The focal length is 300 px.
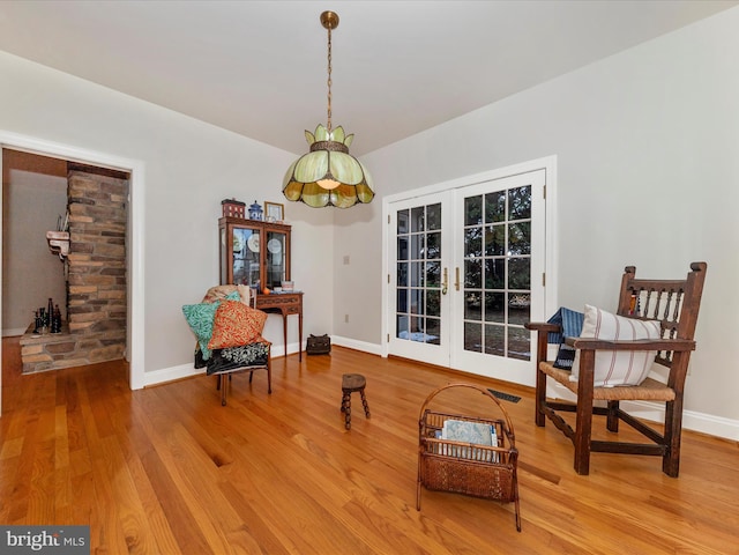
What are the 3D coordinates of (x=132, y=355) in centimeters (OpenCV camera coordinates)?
(-223, 73, 284)

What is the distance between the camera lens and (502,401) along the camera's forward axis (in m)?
2.58

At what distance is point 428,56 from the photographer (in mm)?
2303

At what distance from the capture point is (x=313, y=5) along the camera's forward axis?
1.86 m

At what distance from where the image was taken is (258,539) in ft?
4.02

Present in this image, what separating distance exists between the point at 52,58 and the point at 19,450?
2.80 metres

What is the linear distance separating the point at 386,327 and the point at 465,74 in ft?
9.18

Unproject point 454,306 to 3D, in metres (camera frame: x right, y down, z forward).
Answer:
(0.92, 0.32, 3.27)

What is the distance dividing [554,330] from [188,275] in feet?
11.2

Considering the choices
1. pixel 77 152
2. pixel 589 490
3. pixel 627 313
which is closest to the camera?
pixel 589 490

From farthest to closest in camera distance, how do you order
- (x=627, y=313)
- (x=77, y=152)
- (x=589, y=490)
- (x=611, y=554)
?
(x=77, y=152) > (x=627, y=313) > (x=589, y=490) > (x=611, y=554)

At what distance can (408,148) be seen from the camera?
3.71m

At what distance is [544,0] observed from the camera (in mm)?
1824

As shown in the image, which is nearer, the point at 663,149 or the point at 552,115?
the point at 663,149

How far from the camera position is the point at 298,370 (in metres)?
3.37

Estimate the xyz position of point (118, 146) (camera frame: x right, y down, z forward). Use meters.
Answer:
(-2.31, -1.21, 2.78)

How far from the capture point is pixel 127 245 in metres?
3.65

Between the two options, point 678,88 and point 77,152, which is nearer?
point 678,88

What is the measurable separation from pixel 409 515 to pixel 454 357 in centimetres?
210

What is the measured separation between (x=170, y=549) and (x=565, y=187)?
3.34 meters

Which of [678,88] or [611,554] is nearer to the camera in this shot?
[611,554]

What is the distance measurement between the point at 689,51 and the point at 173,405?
461cm

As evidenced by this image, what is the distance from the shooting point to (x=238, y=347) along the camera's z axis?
103 inches
